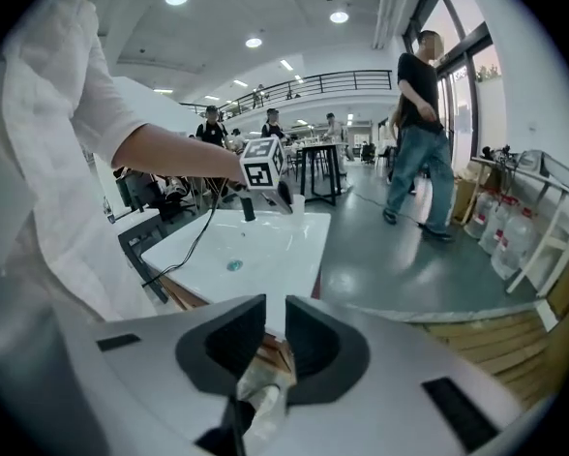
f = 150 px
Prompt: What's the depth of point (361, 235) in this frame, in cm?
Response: About 122.4 centimeters from the camera.

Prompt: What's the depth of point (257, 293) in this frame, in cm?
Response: About 26.6 centimeters from the camera.

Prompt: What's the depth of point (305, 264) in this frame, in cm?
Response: About 32.4 centimeters from the camera.

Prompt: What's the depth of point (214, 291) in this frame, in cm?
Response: About 27.4 centimeters from the camera.

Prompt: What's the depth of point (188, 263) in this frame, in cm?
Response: About 36.3 centimeters from the camera.

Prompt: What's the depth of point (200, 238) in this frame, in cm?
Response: About 48.1 centimeters from the camera.

